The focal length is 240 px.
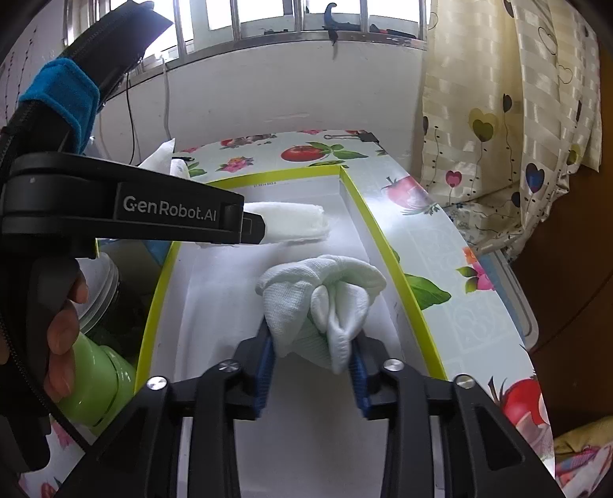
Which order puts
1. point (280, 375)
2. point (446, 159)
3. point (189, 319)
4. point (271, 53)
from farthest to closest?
point (446, 159), point (271, 53), point (189, 319), point (280, 375)

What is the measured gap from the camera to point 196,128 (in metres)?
0.511

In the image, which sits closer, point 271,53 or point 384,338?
point 384,338

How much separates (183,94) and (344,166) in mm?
456

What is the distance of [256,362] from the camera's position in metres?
0.075

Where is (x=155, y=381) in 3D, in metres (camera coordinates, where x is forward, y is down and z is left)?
(0.059, 0.042, 0.049)

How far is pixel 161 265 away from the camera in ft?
0.541

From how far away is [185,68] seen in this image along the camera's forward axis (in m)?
0.401

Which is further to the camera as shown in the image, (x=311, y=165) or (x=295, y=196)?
(x=311, y=165)

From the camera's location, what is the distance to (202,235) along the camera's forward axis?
72mm

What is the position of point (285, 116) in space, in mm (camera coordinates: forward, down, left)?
(503, -307, 49)

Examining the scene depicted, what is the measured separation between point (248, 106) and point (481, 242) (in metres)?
0.609

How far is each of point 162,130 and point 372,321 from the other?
0.658 meters

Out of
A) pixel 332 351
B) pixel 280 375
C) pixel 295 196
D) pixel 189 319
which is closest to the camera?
pixel 332 351

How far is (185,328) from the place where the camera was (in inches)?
5.87

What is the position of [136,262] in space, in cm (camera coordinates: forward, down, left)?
(15.0, 0.9, 12.7)

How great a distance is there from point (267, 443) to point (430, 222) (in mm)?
221

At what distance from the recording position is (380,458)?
0.280 feet

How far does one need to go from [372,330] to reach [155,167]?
0.231 meters

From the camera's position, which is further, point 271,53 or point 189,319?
point 271,53

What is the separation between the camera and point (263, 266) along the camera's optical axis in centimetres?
18.7

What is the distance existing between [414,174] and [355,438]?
0.630 meters

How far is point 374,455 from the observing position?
87mm
